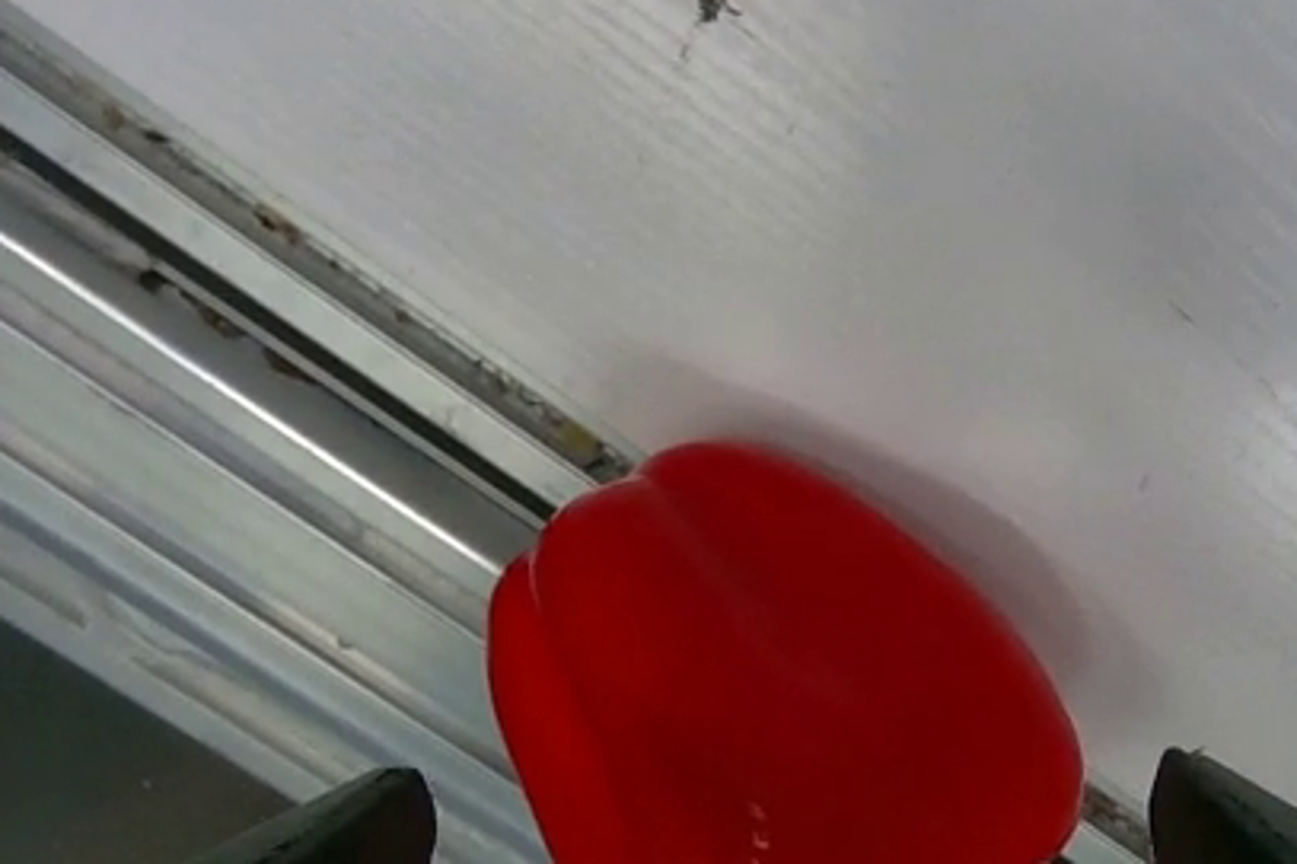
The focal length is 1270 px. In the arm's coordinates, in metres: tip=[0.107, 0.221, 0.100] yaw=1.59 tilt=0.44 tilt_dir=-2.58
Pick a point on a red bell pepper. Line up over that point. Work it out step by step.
Red bell pepper: at (763, 728)
Going straight down, the gripper lands at: (870, 610)
Error right in the picture: about -0.011 m
Error up in the picture: about -0.010 m
Picture right, in the arm's axes = (cos(yaw), sin(yaw)) = (cos(1.59), sin(1.59)) = (-0.019, 1.000)
Picture up, in the arm's axes = (-sin(yaw), cos(yaw)) = (-1.000, -0.019)
Move = error right * picture right + error up * picture up = -0.011 * (-0.019, 1.000) + (-0.010) * (-1.000, -0.019) = (0.010, -0.011) m
New position = tip + move = (0.107, 0.221) + (0.010, -0.011) = (0.117, 0.210) m
Length of the move = sqrt(0.010^2 + (-0.011)^2) = 0.015 m
Lined up already (within 0.02 m)? 0.015 < 0.02, so yes
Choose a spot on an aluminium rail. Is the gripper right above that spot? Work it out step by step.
Aluminium rail: at (125, 425)
Going straight down, the gripper lands at: (870, 610)
Error right in the picture: about -0.152 m
Error up in the picture: about 0.010 m
Picture right, in the arm's axes = (cos(yaw), sin(yaw)) = (cos(1.59), sin(1.59)) = (-0.019, 1.000)
Picture up, in the arm's axes = (-sin(yaw), cos(yaw)) = (-1.000, -0.019)
Move = error right * picture right + error up * picture up = -0.152 * (-0.019, 1.000) + 0.010 * (-1.000, -0.019) = (-0.007, -0.152) m
New position = tip + move = (0.107, 0.221) + (-0.007, -0.152) = (0.100, 0.069) m
Length of the move = sqrt((-0.007)^2 + (-0.152)^2) = 0.152 m
Lined up (within 0.02 m)? 0.152 >= 0.02, so no
